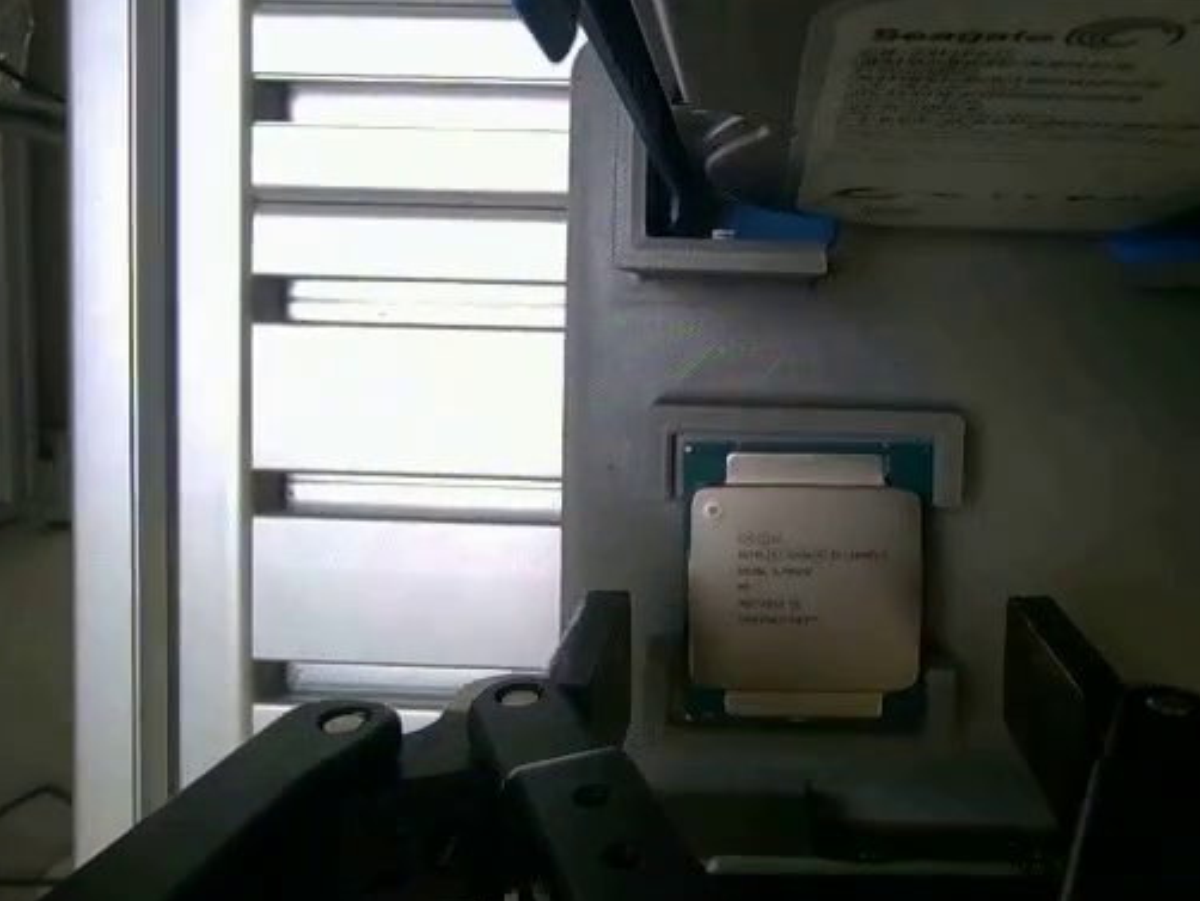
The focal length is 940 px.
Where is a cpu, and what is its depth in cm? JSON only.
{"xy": [801, 586], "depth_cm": 16.8}
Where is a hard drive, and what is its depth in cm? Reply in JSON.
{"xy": [1124, 99], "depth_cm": 8.4}
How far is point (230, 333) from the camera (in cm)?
19.0
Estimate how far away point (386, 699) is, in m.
0.195
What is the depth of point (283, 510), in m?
0.194
